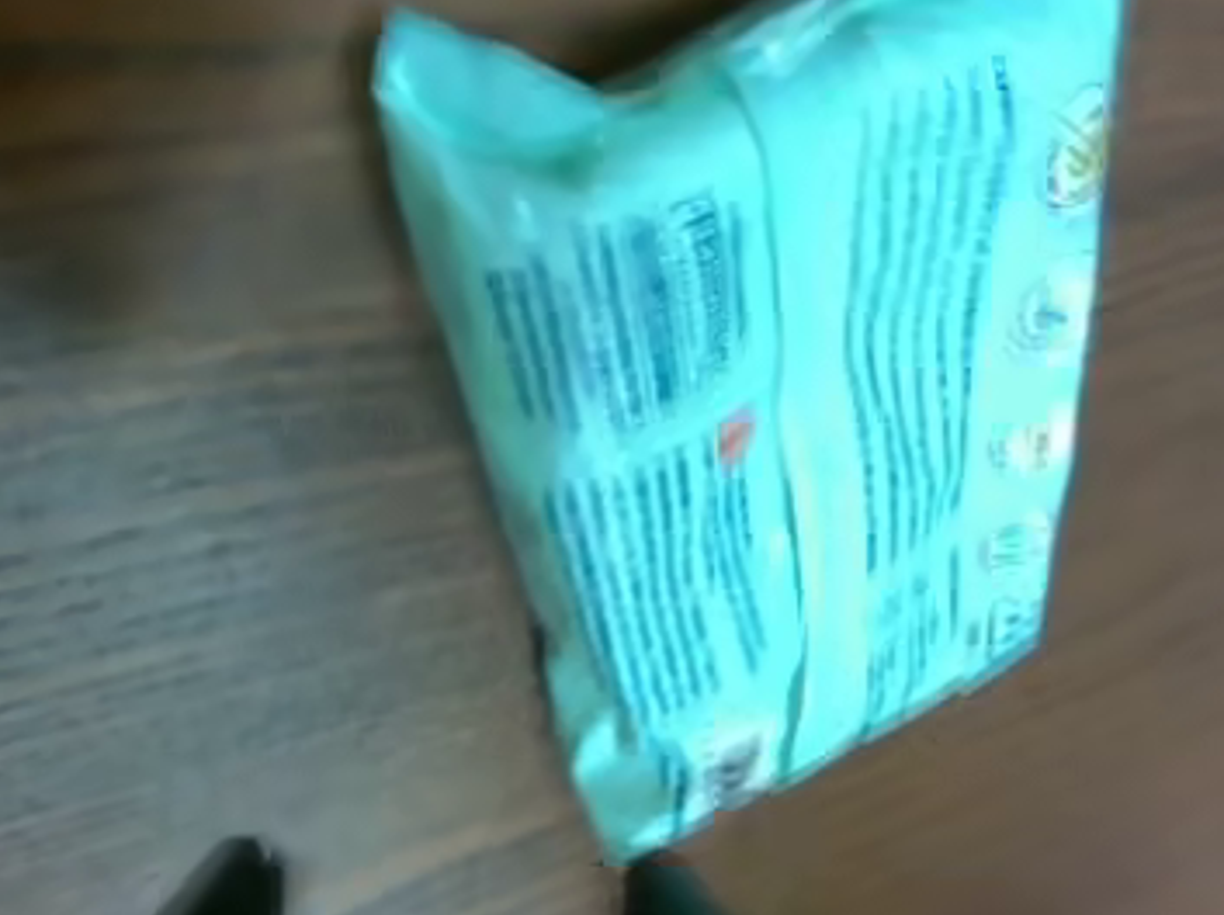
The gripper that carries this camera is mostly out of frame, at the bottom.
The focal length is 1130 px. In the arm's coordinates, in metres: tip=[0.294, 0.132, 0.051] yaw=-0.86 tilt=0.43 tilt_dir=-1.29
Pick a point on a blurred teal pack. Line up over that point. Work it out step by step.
Blurred teal pack: at (806, 389)
Spot straight below the gripper: (307, 531)
Offset right in the image ≈ 0.052 m
Offset up in the image ≈ 0.022 m
Image right, in the arm's axes = (cos(yaw), sin(yaw)) = (cos(-0.86), sin(-0.86)) = (0.652, -0.758)
Image up, in the arm's axes = (-sin(yaw), cos(yaw)) = (0.758, 0.652)
Move = offset right × image right + offset up × image up = 0.052 × (0.652, -0.758) + 0.022 × (0.758, 0.652) = (0.051, -0.025) m
New position = tip + move = (0.294, 0.132) + (0.051, -0.025) = (0.345, 0.107) m
Length of the move = √(0.051² + (-0.025)²) = 0.057 m
Lined up to begin with (within 0.02 m)? 0.057 ≥ 0.02, so no
